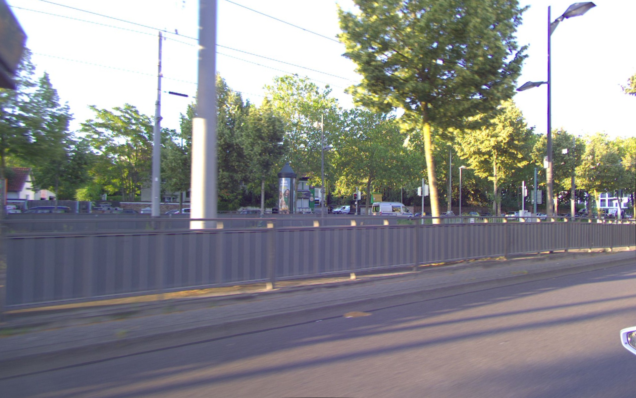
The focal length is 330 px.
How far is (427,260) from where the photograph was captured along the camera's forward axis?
625 cm

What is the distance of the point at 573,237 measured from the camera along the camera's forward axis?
30.4ft

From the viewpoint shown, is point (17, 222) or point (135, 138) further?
point (135, 138)

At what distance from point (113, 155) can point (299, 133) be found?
23499 mm

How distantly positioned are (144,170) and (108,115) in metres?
6.87

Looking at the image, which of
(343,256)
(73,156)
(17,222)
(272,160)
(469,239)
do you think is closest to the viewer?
(17,222)

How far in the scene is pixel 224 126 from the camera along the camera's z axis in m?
25.8

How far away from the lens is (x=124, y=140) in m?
38.9

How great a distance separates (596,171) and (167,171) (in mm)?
44039

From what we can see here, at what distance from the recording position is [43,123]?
484 inches

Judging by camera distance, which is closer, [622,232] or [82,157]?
[622,232]

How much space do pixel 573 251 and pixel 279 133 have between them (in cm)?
1280

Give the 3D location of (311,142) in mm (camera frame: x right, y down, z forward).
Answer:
(-849, -5459, 31353)

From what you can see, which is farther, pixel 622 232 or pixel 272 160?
pixel 272 160

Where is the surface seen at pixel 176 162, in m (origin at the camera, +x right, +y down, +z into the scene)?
(-10.67, -2.79, 24.22)

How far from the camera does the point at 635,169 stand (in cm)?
4062

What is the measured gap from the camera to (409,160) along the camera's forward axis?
3542cm

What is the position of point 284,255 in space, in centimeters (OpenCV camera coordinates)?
(-52, 76, 475)

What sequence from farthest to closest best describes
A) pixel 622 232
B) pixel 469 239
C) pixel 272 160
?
pixel 272 160 > pixel 622 232 > pixel 469 239

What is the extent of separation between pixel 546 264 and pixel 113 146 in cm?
4146

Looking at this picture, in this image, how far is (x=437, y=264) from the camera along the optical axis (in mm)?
6442

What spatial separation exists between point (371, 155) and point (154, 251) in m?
33.6

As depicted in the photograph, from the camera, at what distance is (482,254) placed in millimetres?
7024
